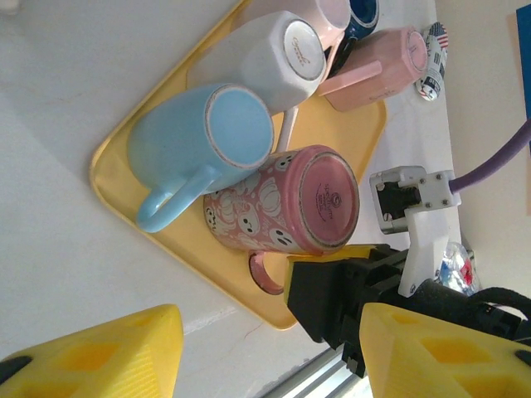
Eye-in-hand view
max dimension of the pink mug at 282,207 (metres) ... 0.13
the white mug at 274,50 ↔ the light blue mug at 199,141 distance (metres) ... 0.09
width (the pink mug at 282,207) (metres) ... 0.07
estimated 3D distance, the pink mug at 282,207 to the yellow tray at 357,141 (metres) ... 0.30
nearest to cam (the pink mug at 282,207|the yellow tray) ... pink mug
